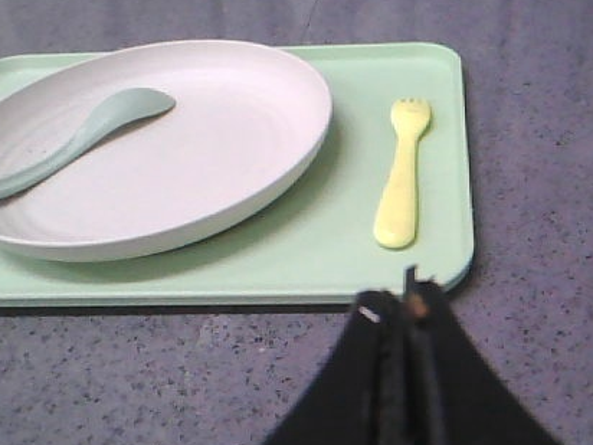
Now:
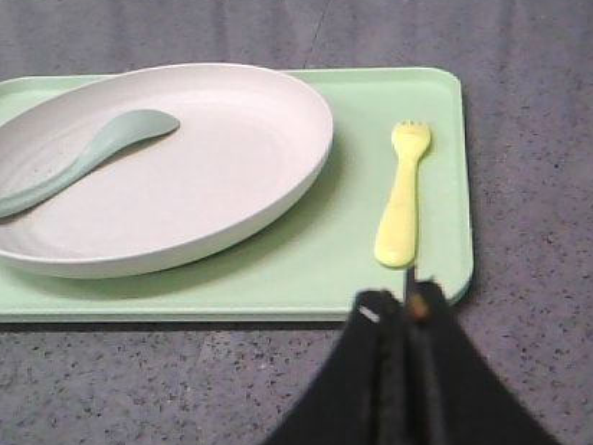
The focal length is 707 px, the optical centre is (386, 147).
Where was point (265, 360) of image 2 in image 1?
[264, 344]
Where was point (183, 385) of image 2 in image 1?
[182, 369]
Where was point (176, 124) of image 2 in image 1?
[172, 103]
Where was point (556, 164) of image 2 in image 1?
[558, 142]
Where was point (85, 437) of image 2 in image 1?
[83, 423]
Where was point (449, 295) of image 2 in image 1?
[450, 277]
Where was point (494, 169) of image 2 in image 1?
[495, 147]
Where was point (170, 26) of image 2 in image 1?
[165, 2]
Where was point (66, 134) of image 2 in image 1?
[60, 114]
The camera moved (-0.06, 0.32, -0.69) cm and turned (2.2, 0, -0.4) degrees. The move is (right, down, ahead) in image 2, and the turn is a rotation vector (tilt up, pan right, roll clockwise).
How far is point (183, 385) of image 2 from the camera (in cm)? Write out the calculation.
Same point in image 1: (182, 369)
Lens distortion: small
Without the rotation = (182, 369) rotated by (-2.2, 0, 0.4) degrees = (178, 398)
Parallax in y = 398 - 385 = 13 px
Pixels from centre = 398 - 147 = 251 px
Depth = (focal length * move down - pixels from centre * move ahead) / parallax = (707 * 0.32 - 251 * (-0.69)) / 13 = (226.24 - (-173.19)) / 13 = 399.43 / 13 = 30.7 cm
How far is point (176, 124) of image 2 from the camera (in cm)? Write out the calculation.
Same point in image 1: (172, 103)
Lens distortion: small
Without the rotation = (172, 103) rotated by (-2.2, 0, 0.4) degrees = (173, 129)
Parallax in y = 129 - 124 = 5 px, too small to triangulate
Depth: about 49.9 cm
